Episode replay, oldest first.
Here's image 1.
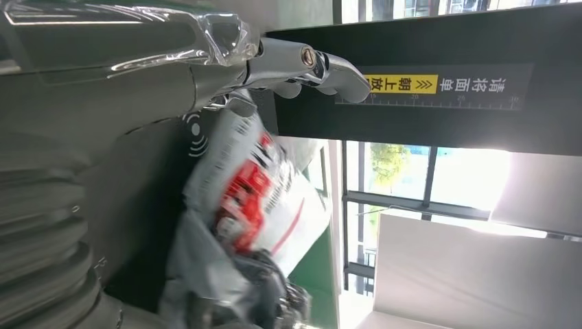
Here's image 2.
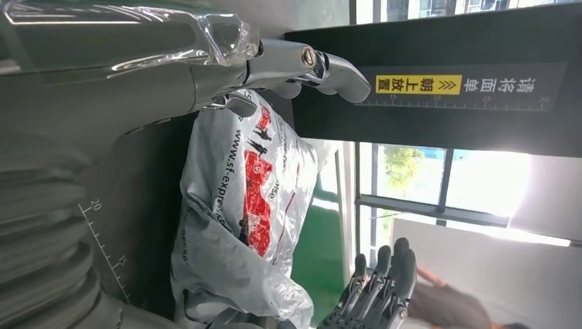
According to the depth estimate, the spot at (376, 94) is 13.7 inches from the camera.
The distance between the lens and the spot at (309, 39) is 14.3 inches.
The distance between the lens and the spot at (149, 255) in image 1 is 9.6 inches.
